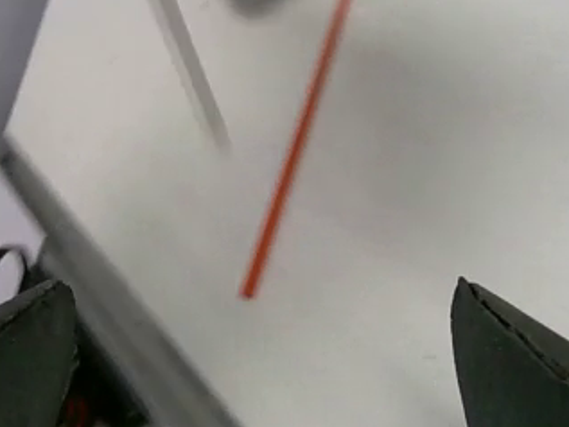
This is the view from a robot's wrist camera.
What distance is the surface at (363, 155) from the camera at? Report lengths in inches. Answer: 14.9 inches.
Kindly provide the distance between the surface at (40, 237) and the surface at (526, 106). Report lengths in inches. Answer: 17.9 inches.
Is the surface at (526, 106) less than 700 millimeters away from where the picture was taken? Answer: Yes.
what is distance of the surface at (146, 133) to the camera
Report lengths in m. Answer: 0.532 meters.
